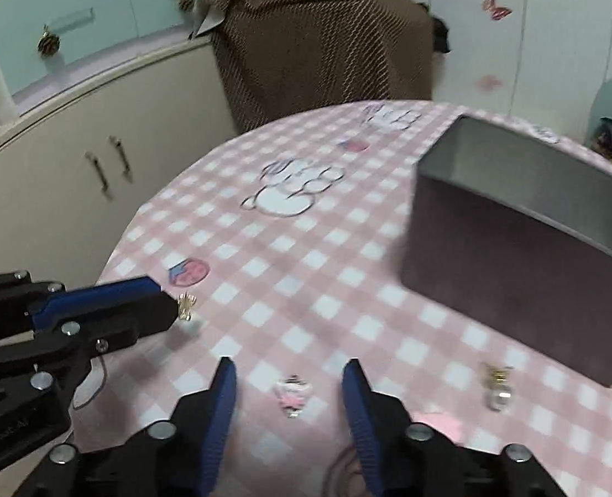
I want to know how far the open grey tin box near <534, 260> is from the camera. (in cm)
11.6 centimeters
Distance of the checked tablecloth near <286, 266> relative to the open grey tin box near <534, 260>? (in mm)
129 millimeters
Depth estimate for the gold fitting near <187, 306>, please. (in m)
0.145 meters
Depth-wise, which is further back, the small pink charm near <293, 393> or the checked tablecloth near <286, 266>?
the checked tablecloth
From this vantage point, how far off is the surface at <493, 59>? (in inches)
43.6 inches
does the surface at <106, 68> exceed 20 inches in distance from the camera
yes
